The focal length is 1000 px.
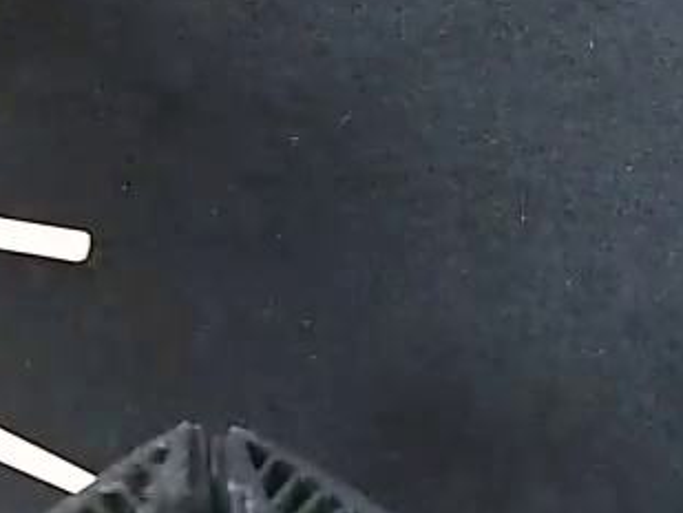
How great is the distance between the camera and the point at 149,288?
0.191 meters

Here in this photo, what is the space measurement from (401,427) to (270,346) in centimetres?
2.9

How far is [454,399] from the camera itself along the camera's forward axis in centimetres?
18.7

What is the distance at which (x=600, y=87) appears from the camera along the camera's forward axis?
0.217 metres

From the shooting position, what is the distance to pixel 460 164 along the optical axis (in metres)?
0.207

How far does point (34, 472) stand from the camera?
0.575 feet

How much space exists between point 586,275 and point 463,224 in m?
0.026

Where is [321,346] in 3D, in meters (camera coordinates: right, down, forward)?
(-0.004, 0.017, 0.189)

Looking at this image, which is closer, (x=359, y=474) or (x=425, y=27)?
(x=359, y=474)

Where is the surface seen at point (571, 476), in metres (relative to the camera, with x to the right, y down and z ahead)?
(0.042, 0.040, 0.183)

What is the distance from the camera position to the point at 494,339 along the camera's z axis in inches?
7.59

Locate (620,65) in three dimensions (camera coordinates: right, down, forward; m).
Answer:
(0.058, -0.040, 0.220)

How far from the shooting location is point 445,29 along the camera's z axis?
0.721 feet

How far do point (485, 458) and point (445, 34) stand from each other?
0.091 m

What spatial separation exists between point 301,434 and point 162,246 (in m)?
0.046

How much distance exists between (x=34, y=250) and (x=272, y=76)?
0.201 feet

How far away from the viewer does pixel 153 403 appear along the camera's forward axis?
18.2cm

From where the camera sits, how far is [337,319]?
0.192 metres

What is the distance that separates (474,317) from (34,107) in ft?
0.322
